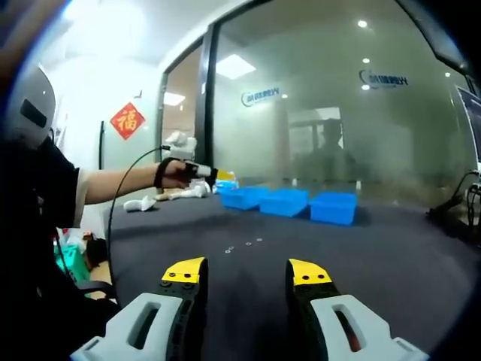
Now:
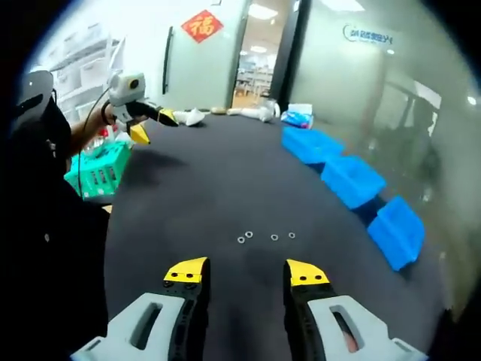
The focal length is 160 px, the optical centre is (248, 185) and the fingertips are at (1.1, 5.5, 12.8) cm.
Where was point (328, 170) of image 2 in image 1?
[264, 202]
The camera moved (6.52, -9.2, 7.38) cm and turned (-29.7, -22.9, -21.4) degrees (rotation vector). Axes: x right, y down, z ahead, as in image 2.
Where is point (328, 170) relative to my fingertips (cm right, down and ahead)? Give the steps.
Same point in image 1: (264, 202)
Lens distortion: too large to triangulate
Estimated depth ≈ 31.4 cm
Right of the camera ≈ 17.5 cm
Down from the camera ≈ -3.2 cm
From the fingertips = (right, down, depth) - fingertips = (17.5, -3.2, 31.4) - (1.1, 5.5, 12.8) = (16.4, -8.7, 18.6) cm
If I closed now, would that point be between the fingertips? no
